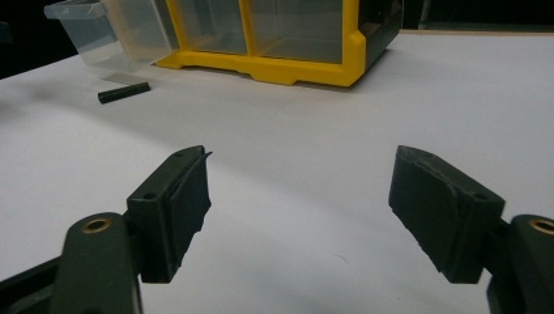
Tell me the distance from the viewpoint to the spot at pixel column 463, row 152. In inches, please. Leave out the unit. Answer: 7.8
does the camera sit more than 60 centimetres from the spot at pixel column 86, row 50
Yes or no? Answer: no
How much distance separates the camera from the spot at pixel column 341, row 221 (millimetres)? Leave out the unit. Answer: 163
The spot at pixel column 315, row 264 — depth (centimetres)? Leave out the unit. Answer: 14.3
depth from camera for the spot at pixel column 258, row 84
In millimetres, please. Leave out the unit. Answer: 331
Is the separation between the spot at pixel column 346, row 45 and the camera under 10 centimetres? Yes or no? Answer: no
